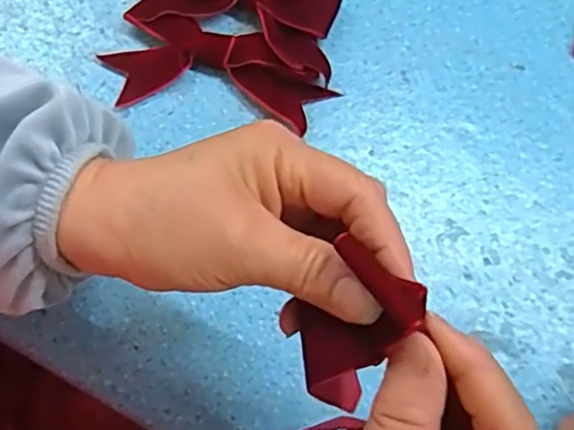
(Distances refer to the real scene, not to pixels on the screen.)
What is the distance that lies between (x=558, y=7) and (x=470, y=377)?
327mm

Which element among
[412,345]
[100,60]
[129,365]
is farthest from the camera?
[100,60]

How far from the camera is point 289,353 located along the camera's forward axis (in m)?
0.36

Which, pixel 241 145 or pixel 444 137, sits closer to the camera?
pixel 241 145

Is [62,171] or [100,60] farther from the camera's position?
[100,60]

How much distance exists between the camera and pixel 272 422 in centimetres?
34.6

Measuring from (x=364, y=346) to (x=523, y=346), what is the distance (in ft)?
0.57

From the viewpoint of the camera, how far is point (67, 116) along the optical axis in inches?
9.62

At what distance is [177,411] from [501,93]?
0.909 feet

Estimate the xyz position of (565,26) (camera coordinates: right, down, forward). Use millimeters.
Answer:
(185, -127, 444)

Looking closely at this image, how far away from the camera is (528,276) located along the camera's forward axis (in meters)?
0.39

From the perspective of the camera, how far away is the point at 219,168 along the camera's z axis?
23.2cm

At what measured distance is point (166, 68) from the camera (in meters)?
0.40

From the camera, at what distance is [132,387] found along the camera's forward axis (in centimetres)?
34.4

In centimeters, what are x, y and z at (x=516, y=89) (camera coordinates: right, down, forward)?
(14.6, -8.1, 42.6)

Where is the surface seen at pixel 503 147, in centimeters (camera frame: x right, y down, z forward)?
(13.2, -4.2, 41.1)

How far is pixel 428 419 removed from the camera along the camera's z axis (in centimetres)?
21.5

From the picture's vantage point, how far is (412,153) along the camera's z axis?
404mm

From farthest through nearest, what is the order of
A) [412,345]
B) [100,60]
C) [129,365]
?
[100,60], [129,365], [412,345]

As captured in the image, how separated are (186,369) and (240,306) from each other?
44 millimetres

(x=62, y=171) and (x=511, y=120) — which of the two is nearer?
(x=62, y=171)

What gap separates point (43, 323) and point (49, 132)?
149 millimetres
